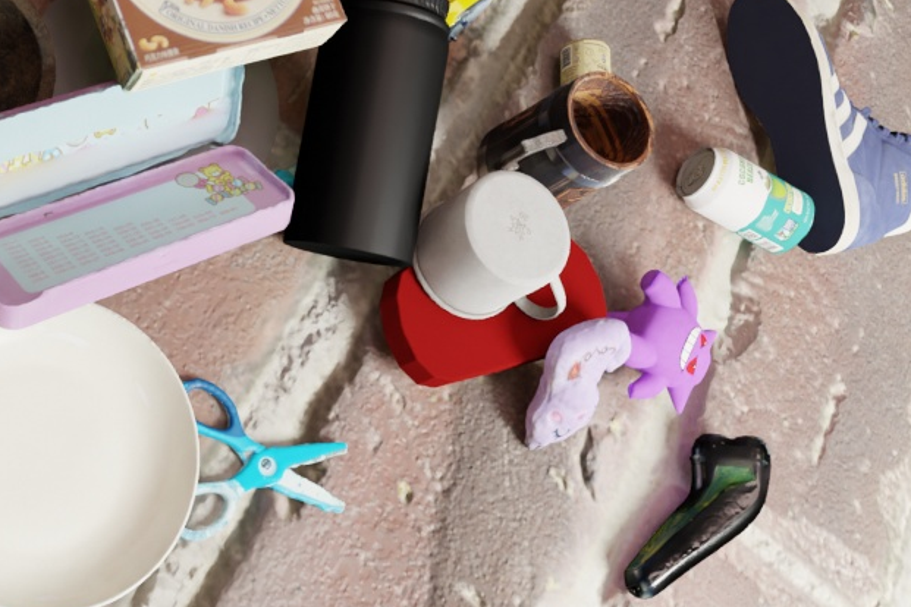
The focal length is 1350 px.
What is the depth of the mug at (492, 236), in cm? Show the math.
Opposite edges: (417, 282), (562, 209)
True size across the line of sight ≈ 10.6 cm
Apparent size = √((562 - 417)² + (282 - 209)²) = 162 px
Distance = focal length · true size / apparent size = 1350 · 10.6 / 162 = 88.3 cm
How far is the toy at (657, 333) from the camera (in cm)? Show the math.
Opposite edges: (680, 279), (679, 412)
True size across the line of sight ≈ 9.7 cm
Apparent size = √((680 - 679)² + (412 - 279)²) = 133 px
Distance = focal length · true size / apparent size = 1350 · 9.7 / 133 = 98.5 cm
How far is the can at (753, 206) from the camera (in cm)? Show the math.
Opposite edges: (681, 164), (808, 233)
True size across the line of sight ≈ 11.4 cm
Apparent size = √((808 - 681)² + (233 - 164)²) = 145 px
Distance = focal length · true size / apparent size = 1350 · 11.4 / 145 = 106.1 cm
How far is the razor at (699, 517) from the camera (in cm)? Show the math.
Opposite edges: (740, 436), (652, 596)
True size across the line of sight ≈ 12.9 cm
Apparent size = √((740 - 652)² + (596 - 436)²) = 183 px
Distance = focal length · true size / apparent size = 1350 · 12.9 / 183 = 95.2 cm
